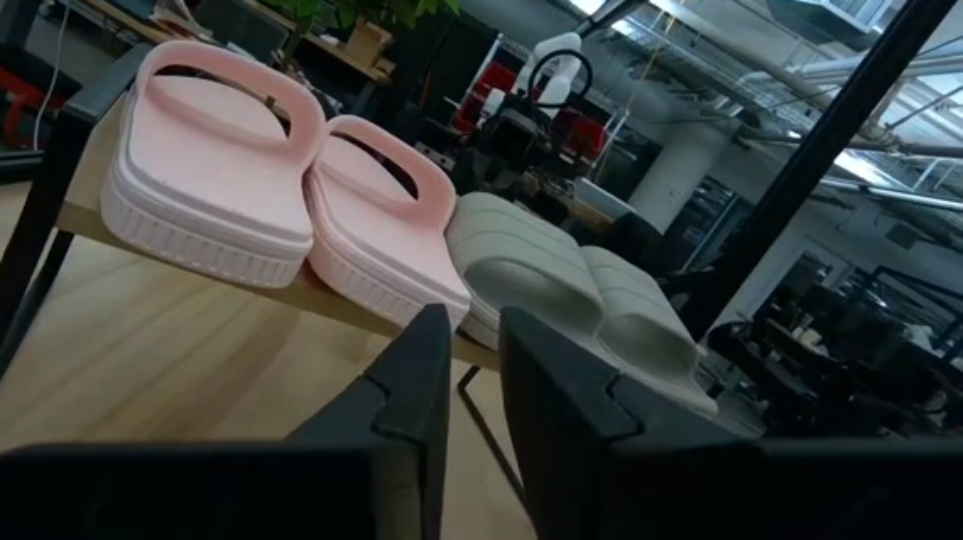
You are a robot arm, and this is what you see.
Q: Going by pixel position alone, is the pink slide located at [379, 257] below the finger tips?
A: no
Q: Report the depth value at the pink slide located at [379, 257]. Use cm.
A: roughly 25.8 centimeters
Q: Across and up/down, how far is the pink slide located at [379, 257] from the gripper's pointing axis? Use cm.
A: 3.3 centimeters left; 3.9 centimeters down
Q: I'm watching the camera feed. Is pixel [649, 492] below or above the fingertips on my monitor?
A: below
